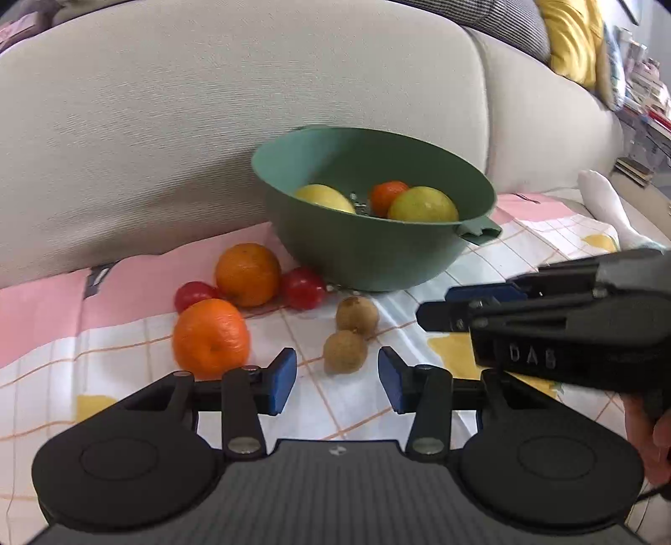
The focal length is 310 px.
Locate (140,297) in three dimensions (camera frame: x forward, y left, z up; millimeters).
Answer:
(207, 153, -13)

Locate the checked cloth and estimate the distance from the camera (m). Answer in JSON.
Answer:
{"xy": [125, 356], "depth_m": 0.165}

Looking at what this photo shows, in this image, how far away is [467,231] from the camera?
0.17 meters

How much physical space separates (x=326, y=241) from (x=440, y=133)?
0.29 meters

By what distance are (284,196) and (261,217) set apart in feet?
0.48

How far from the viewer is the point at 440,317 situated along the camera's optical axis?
15.7 cm

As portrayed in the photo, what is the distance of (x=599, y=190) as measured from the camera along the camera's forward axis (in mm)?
415

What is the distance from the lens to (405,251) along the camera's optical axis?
0.18 m

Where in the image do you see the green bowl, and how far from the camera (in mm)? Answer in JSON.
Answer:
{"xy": [377, 255], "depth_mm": 187}

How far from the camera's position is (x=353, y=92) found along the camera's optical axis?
0.992ft

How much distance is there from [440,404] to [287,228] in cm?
15.4

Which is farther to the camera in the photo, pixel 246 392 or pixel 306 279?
pixel 306 279

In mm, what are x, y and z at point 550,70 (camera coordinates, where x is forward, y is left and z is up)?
(461, -479, 475)

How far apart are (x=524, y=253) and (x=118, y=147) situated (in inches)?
16.62

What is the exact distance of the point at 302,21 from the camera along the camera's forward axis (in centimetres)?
25.1

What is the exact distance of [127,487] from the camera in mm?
39

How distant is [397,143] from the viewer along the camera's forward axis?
303mm

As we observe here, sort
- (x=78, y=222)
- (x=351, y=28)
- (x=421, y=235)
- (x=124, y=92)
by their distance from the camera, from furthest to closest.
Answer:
(x=351, y=28)
(x=78, y=222)
(x=124, y=92)
(x=421, y=235)

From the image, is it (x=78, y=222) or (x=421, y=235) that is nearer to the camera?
(x=421, y=235)
